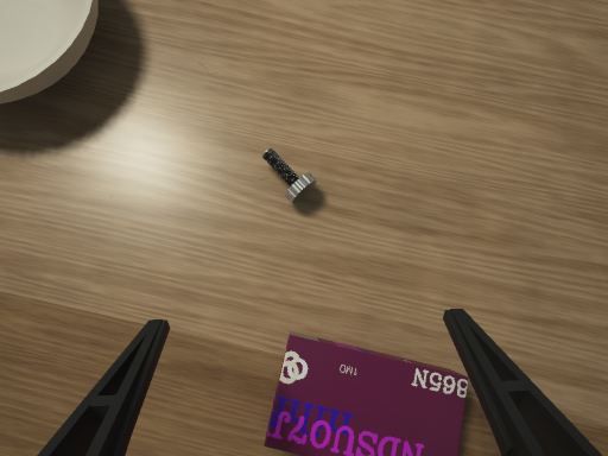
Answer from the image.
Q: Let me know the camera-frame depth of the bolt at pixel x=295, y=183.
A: about 19.2 centimeters
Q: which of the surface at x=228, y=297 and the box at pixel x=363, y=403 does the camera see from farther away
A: the surface at x=228, y=297
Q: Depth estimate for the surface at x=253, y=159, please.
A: about 21.3 centimeters
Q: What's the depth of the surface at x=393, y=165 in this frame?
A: about 21.6 centimeters
